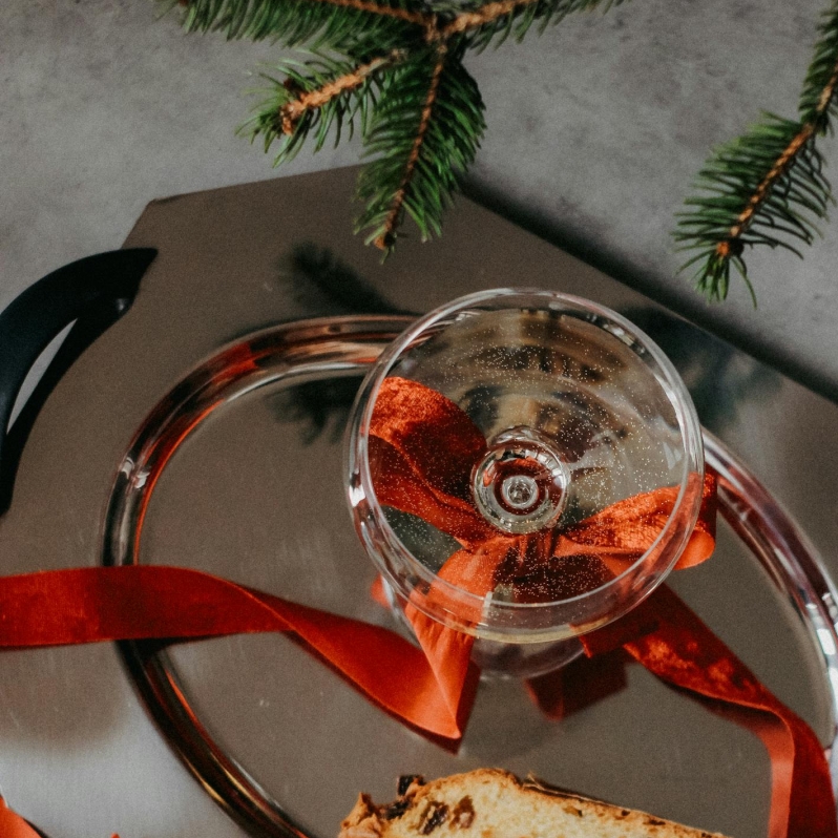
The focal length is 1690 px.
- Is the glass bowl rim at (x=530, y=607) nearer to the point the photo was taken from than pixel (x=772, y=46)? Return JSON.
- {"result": true}
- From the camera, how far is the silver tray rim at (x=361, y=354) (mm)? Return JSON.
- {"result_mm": 487}
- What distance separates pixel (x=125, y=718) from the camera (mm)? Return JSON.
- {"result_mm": 458}
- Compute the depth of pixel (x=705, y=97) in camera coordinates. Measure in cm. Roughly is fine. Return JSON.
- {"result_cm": 54}
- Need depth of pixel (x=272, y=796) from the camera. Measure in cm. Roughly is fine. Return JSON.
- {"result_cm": 46}
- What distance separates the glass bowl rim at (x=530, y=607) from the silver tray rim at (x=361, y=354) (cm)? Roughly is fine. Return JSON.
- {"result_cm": 10}
